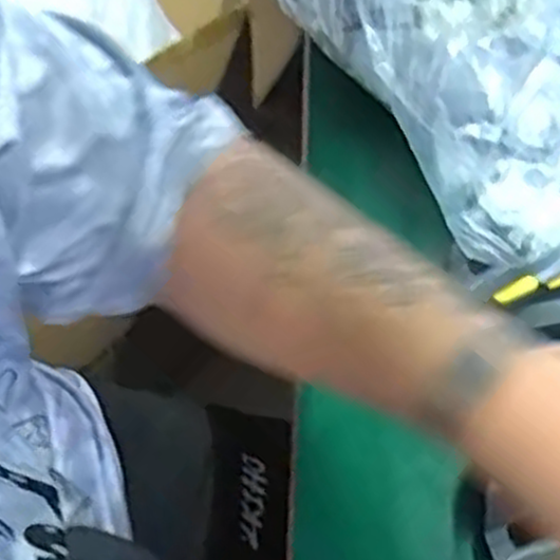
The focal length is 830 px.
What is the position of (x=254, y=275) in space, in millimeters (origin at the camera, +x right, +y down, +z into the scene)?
(-10, -2, 366)

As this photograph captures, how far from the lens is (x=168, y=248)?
1.271 feet

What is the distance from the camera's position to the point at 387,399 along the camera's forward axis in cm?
34.3

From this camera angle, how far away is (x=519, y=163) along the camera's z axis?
19.85 inches

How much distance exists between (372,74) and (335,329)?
0.24m

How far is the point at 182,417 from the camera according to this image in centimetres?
61.0

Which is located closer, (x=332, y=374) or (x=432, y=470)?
(x=332, y=374)

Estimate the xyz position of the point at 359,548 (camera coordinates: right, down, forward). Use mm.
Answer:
(42, 139, 421)

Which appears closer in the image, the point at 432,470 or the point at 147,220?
the point at 147,220

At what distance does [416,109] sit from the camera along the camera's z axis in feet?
1.69

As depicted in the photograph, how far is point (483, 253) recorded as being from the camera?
0.47m

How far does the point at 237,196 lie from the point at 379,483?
6.62 inches

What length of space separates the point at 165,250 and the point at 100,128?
0.211 feet

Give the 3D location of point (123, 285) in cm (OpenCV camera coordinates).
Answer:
(-7.2, 0.4, 40.6)

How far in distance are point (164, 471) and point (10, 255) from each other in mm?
245

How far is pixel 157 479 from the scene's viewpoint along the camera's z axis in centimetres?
54.5

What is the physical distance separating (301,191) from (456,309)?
0.342 ft

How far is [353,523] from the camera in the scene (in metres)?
0.43

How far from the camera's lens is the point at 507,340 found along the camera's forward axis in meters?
0.31

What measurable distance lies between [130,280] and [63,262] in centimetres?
3.5
